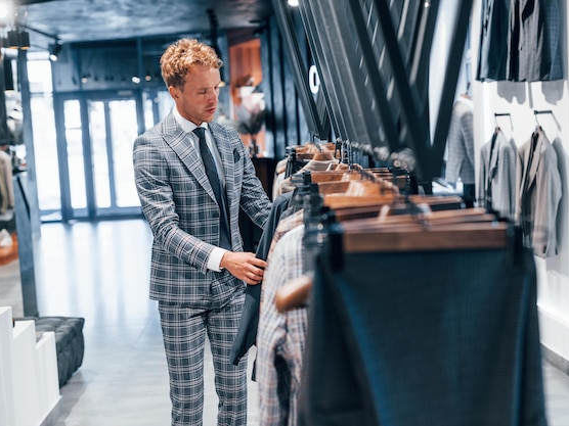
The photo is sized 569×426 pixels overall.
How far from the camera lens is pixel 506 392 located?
151cm

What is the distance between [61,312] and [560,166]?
489 cm

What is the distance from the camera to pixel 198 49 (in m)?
2.86

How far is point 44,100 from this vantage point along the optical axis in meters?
16.3

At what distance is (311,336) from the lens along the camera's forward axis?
4.68 feet

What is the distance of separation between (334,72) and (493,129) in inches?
143

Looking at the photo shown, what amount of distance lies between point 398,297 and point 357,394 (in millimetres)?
191

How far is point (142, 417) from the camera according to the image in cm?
455

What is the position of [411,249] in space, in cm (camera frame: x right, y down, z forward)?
(23, 7, 146)

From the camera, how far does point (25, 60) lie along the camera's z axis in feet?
36.9

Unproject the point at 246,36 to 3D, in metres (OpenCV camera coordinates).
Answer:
(-0.67, -3.09, 14.13)

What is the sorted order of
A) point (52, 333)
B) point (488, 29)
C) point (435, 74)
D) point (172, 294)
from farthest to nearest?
point (435, 74), point (488, 29), point (52, 333), point (172, 294)

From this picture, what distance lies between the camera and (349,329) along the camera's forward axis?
4.66 ft

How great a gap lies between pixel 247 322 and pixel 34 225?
11.4 m

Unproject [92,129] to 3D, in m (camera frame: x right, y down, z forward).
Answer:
(-3.90, -1.71, 16.47)

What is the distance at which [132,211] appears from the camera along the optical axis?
55.2 ft

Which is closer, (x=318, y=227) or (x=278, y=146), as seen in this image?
(x=318, y=227)

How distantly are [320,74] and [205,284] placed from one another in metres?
1.61

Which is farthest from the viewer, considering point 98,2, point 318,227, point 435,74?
point 98,2

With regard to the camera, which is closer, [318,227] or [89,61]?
[318,227]

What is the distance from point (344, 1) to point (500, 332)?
1392 mm

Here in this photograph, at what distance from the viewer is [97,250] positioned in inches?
473
